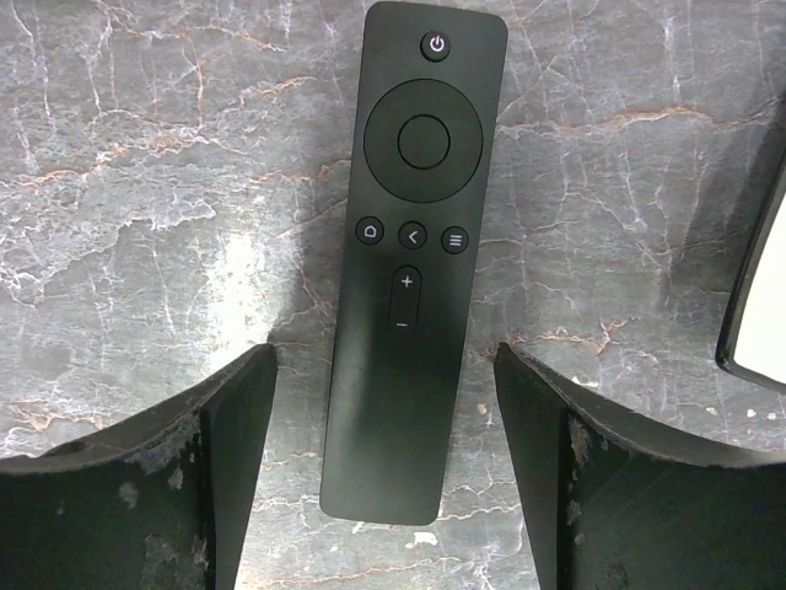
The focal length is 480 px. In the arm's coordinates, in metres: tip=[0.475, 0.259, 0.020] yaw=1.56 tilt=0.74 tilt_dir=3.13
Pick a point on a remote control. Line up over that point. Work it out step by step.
Remote control: pixel (432, 64)
Where the gripper would land: (383, 354)
Error right in the picture: about 0.013 m
Error up in the picture: about 0.082 m
Picture right, in the arm's axes = (cos(yaw), sin(yaw)) = (cos(1.56), sin(1.56)) = (0.011, 1.000)
Picture up, in the arm's axes = (-sin(yaw), cos(yaw)) = (-1.000, 0.011)
Move = error right * picture right + error up * picture up = 0.013 * (0.011, 1.000) + 0.082 * (-1.000, 0.011) = (-0.082, 0.014) m
Target = tip + move = (0.475, 0.259) + (-0.082, 0.014) = (0.393, 0.273) m
Length of the move = sqrt((-0.082)^2 + 0.014^2) = 0.083 m
Lined up before moving (within 0.02 m)? 0.083 >= 0.02, so no
